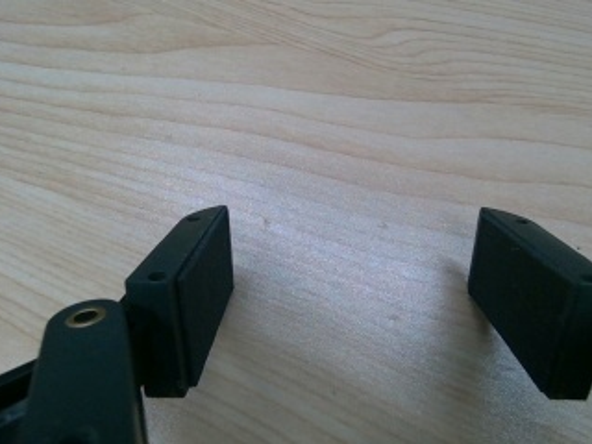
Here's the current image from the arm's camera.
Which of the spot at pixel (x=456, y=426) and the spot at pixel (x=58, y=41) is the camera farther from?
spot at pixel (x=58, y=41)
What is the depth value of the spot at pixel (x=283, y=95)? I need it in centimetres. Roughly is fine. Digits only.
14
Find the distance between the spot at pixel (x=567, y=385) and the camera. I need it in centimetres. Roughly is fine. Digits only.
6
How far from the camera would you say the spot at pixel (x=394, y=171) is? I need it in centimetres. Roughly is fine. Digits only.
12
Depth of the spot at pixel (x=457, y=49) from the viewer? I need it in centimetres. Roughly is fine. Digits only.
15
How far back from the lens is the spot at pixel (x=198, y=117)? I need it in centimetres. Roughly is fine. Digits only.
14
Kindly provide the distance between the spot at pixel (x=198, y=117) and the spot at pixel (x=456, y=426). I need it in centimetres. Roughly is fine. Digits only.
12
